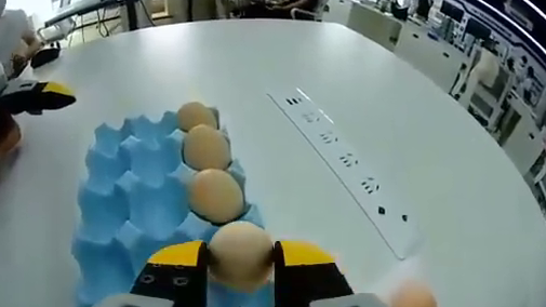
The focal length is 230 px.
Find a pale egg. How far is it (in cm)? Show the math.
Position in the image: (214, 194)
Endpoints: (188, 196), (242, 196)
Span in pixels = 242 - 188 = 54 px
Actual span: about 3.9 cm
Depth = focal length * actual span / span in pixels = 230 * 3.9 / 54 = 16.6 cm
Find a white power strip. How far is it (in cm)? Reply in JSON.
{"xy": [397, 225], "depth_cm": 18.7}
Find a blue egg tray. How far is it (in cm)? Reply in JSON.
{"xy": [133, 196], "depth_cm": 16.0}
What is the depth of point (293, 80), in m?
0.39
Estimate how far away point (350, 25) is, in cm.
239.9
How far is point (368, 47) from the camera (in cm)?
64.5
